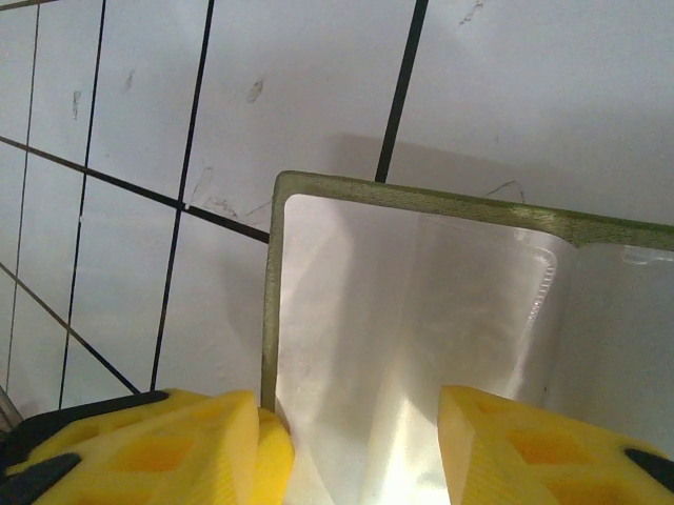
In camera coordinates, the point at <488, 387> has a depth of 9.7 centimetres.
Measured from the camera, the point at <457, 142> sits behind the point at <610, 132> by 2.0 centimetres.
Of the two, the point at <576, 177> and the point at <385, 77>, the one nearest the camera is the point at <576, 177>.
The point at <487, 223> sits 9.5 centimetres from the camera.
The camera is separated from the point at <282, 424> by 11.8 centimetres.
